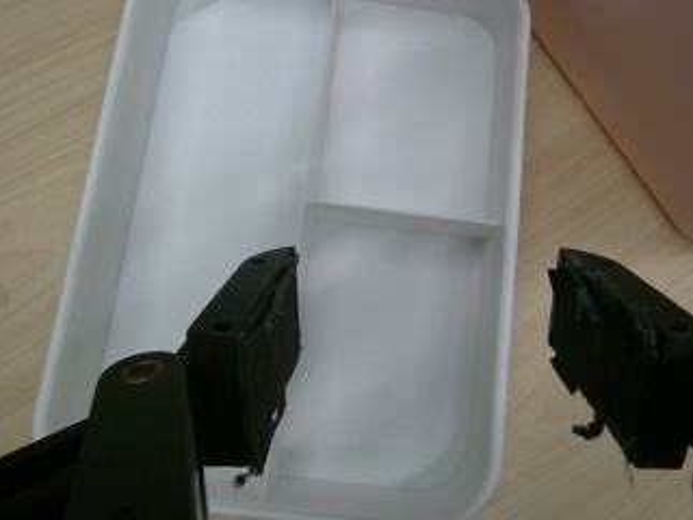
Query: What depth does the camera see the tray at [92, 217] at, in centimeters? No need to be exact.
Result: 18 cm
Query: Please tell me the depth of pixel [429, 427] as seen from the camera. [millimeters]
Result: 184 mm
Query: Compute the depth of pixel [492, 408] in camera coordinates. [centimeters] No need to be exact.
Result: 16 cm
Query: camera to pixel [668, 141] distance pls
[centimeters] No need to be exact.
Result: 17 cm
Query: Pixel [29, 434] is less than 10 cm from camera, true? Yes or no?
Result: no
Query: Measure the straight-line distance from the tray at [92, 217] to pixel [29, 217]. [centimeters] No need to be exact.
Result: 5 cm
